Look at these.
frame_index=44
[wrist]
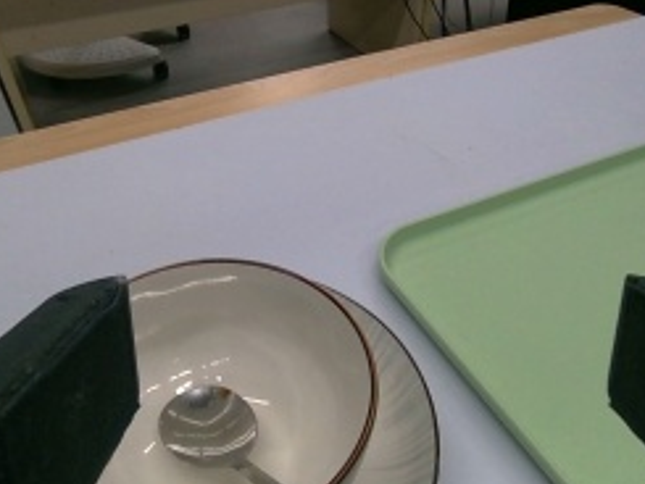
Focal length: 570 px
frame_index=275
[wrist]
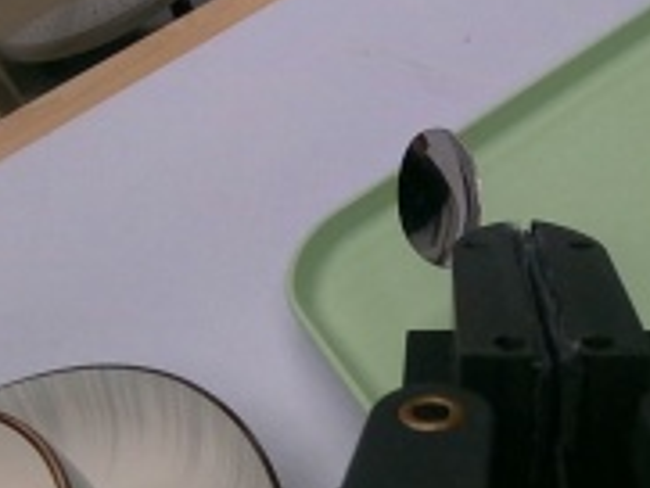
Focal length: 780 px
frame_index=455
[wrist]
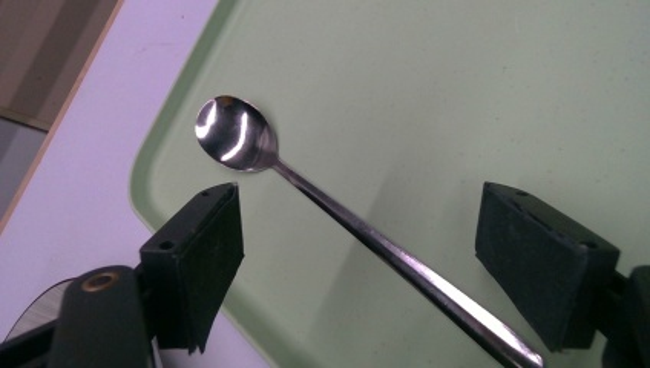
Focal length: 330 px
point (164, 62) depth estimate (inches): 10.4
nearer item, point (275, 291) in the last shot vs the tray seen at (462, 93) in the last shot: tray seen at (462, 93) in the last shot
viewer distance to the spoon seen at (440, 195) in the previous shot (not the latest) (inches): 7.7
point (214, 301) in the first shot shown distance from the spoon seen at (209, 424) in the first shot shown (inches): 1.9
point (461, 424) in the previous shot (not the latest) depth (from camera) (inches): 2.8
